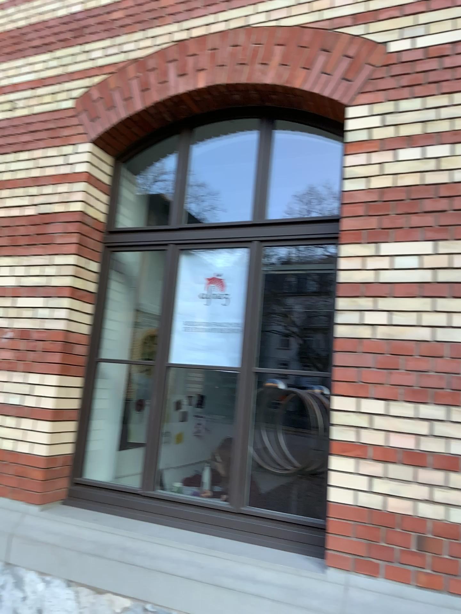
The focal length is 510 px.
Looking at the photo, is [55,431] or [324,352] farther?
[55,431]

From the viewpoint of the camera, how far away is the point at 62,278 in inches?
131

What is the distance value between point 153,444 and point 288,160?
265cm

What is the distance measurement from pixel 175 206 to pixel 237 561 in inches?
99.1

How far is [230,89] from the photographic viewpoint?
10.1ft

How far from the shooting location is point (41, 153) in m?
3.54

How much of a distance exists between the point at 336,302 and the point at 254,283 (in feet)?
1.96

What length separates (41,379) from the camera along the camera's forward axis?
10.5ft

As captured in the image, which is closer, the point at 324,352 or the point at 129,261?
the point at 324,352

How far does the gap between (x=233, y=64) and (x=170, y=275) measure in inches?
53.3

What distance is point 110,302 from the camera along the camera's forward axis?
3.85 m

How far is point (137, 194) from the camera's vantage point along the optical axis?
4621 mm

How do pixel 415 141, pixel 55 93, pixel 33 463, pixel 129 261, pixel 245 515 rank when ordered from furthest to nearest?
pixel 129 261 → pixel 55 93 → pixel 33 463 → pixel 245 515 → pixel 415 141

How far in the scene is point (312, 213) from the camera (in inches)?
176

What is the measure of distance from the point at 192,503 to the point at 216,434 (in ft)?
4.71

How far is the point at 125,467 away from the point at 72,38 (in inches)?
127

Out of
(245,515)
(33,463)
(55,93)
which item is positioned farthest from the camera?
(55,93)

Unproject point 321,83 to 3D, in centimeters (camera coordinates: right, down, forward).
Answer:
(52, -121, 285)

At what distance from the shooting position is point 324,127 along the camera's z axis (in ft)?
10.2

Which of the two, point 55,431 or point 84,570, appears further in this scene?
point 55,431

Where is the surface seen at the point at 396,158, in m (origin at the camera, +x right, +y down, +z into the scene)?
(0.85, -0.73, 2.60)

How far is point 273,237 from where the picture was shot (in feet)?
9.96

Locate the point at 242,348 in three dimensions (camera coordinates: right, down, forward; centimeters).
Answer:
(8, 28, 298)
